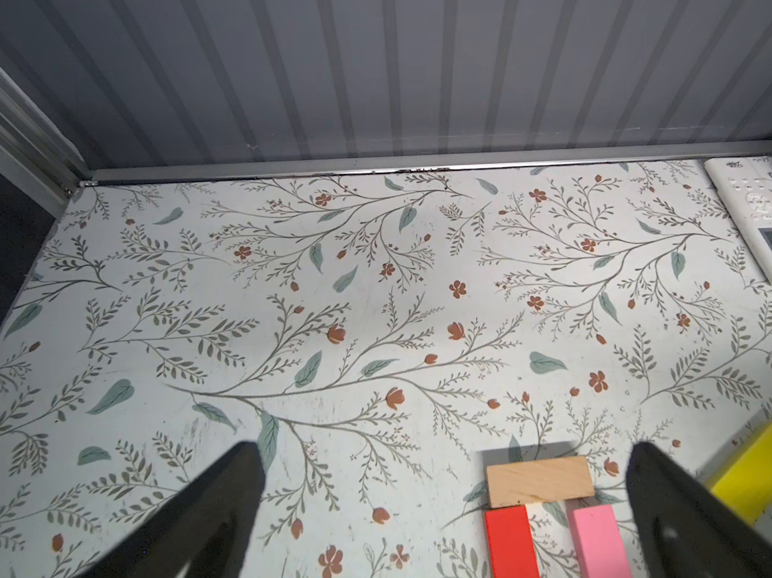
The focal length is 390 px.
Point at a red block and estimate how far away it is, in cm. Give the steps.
Pixel: (506, 522)
Opposite edges: (490, 551), (533, 544)
Apparent span = √((533 - 490)² + (551 - 544)²) = 44 px
Physical span ≈ 2.9 cm
Depth = focal length × physical span / apparent span = 390 × 2.9 / 44 = 25.7 cm
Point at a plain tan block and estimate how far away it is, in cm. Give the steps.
Pixel: (543, 479)
Opposite edges: (488, 487), (590, 476)
Apparent span = √((590 - 488)² + (487 - 476)²) = 103 px
Physical span ≈ 7.4 cm
Depth = focal length × physical span / apparent span = 390 × 7.4 / 103 = 28.0 cm
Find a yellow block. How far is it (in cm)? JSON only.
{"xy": [768, 460], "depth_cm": 28.8}
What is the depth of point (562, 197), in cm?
43.4
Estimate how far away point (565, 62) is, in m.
0.412
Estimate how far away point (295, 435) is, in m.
0.294
